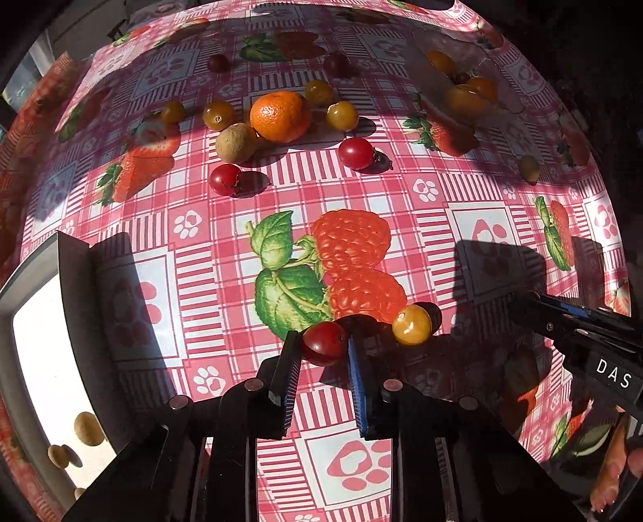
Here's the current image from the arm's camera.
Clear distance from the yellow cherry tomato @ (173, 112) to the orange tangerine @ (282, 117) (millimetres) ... 67 millimeters
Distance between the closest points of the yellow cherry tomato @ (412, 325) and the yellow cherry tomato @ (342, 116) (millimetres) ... 118 millimeters
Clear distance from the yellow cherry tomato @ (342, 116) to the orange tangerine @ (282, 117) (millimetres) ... 14 millimeters
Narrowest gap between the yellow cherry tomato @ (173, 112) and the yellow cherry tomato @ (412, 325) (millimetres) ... 205 millimeters
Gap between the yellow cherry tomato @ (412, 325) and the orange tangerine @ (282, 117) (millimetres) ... 116 millimeters
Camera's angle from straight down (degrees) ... 13°
